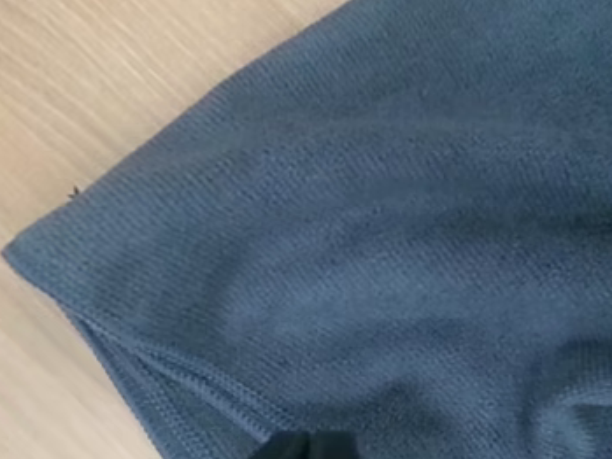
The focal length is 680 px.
The spot at (227, 395) and the spot at (341, 331): distance in centimetres? Just the number.
=> 4.1
So how far away from us is the spot at (223, 20) in this picture in centimetres? Just the number.
=> 23.8
Find the distance between the spot at (227, 395) and the camera. In centimetres, please. Just the number.
=> 21.5
Where along the depth axis is the spot at (435, 130), counting from the camera in centimetres? Just the number.
=> 21.6
